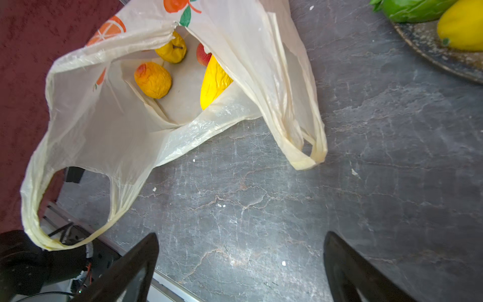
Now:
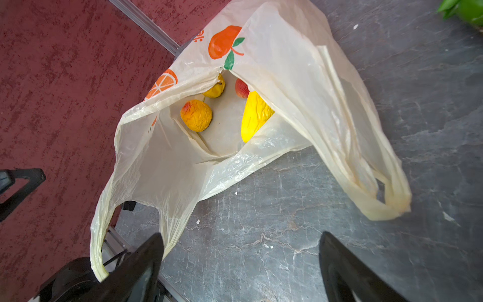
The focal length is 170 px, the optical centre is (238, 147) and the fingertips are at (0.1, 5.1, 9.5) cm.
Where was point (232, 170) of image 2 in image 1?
[189, 136]
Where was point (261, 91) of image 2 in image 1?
[216, 54]
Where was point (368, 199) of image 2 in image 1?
[295, 152]
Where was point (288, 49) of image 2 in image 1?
[243, 12]
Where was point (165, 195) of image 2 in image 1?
[117, 162]
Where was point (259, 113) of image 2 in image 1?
[218, 82]
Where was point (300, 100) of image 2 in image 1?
[250, 64]
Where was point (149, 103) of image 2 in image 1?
[89, 52]
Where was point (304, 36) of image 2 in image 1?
[258, 1]
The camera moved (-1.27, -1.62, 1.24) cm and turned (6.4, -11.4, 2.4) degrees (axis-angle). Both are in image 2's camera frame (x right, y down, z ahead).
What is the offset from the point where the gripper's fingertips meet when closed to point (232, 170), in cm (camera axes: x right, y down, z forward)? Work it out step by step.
Match in image 1: (189, 136)
Lens distortion: small, but non-square pixels can throw off triangulation
Depth by eye ≈ 25.0 cm
Right of the camera ≈ -0.8 cm
Down from the camera ≈ 3.1 cm
From the fingertips = (right, down, depth) - fingertips = (-0.8, 3.1, 25.0) - (0.1, 5.1, 9.5) = (-0.9, -2.0, 15.5) cm
Between the fingers? no
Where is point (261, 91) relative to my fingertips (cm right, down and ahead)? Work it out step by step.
Match in image 1: (216, 54)
Lens distortion: small
With the camera's turn undone = (216, 54) rotated by (-6.4, 11.4, -2.4) degrees = (247, 78)
Shift in x = 247 - 261 = -14 px
Pixels from centre = 247 - 238 = 9 px
Depth = (focal length × move right - pixels from centre × move ahead) / shift = (170 × (-1.27) - 9 × 1.24) / (-14) = (-215.9 - 11.16) / (-14) = -227.06 / (-14) = 16.2 cm
Right of the camera ≈ 2.2 cm
Down from the camera ≈ -5.0 cm
From the fingertips = (right, down, depth) - fingertips = (2.2, -5.0, 16.2) - (0.1, 5.1, 9.5) = (2.1, -10.1, 6.7) cm
Between the fingers? no
